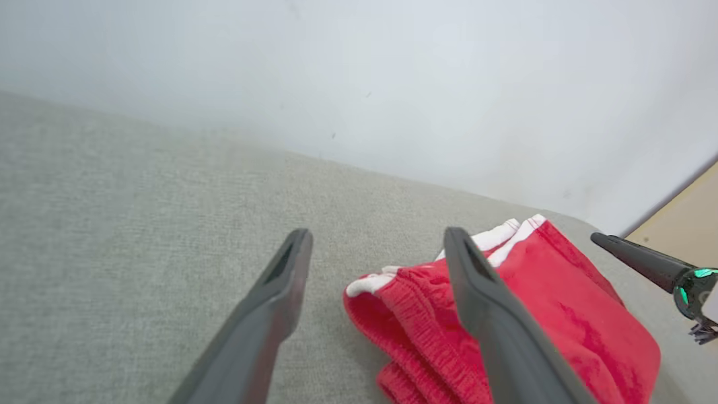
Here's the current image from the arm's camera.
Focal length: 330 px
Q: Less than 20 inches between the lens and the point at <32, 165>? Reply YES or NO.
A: YES
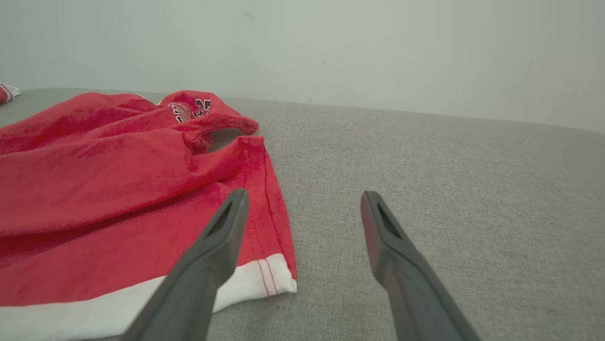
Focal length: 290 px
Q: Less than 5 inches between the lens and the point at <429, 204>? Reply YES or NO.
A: NO
